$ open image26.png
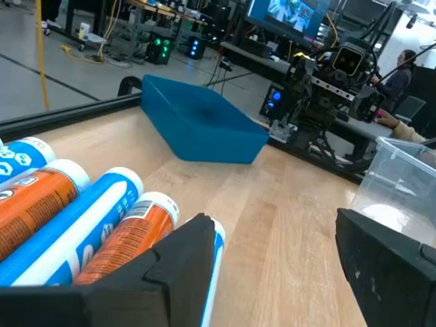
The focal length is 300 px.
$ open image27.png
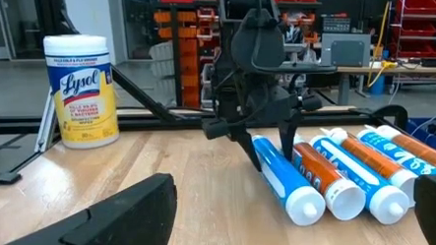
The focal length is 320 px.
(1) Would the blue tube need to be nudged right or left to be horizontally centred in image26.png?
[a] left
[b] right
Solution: [b] right
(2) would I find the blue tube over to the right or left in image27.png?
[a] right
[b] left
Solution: [a] right
